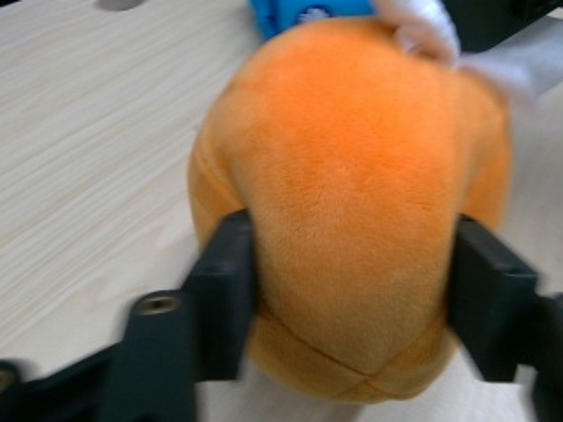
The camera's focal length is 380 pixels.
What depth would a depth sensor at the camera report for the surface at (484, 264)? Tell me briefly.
Maybe 6.9 cm.
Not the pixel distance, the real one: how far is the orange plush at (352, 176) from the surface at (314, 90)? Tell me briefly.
It's about 2.3 cm.
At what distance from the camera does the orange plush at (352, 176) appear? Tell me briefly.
It's 7.9 cm away.
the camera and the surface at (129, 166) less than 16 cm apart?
no
